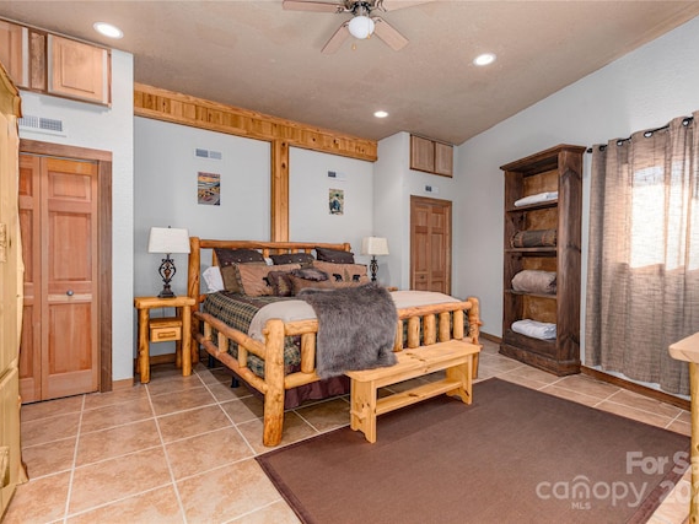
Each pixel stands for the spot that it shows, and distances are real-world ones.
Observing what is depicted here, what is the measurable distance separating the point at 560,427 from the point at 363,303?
1.58m

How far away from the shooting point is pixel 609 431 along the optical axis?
7.55 ft

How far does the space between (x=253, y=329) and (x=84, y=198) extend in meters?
1.88

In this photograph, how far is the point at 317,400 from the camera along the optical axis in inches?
110

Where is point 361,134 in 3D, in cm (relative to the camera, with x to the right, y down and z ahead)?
(19, -185, 509)

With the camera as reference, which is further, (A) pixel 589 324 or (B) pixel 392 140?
(B) pixel 392 140

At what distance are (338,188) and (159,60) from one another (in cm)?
256

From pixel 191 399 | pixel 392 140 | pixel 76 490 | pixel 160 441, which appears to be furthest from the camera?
pixel 392 140

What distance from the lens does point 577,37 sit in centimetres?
284

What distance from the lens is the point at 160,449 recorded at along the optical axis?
7.07ft

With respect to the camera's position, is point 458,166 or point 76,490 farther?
point 458,166

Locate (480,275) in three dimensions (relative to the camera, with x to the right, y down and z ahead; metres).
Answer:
(1.88, 0.19, 4.97)

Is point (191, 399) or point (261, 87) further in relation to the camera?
point (261, 87)

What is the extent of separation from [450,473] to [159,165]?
12.9ft

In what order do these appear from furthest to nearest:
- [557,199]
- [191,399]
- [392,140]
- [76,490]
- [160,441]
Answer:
[392,140]
[557,199]
[191,399]
[160,441]
[76,490]

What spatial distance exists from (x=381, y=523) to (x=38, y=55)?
3.89 meters

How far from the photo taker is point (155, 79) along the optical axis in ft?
11.7

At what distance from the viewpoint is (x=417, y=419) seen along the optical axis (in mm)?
2508

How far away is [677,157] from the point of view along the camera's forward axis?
2.65m

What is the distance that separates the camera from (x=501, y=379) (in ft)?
10.8

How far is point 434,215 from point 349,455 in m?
3.96

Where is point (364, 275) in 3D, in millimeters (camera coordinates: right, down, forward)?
(184, 160, 4196)

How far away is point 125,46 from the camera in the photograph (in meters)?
2.98
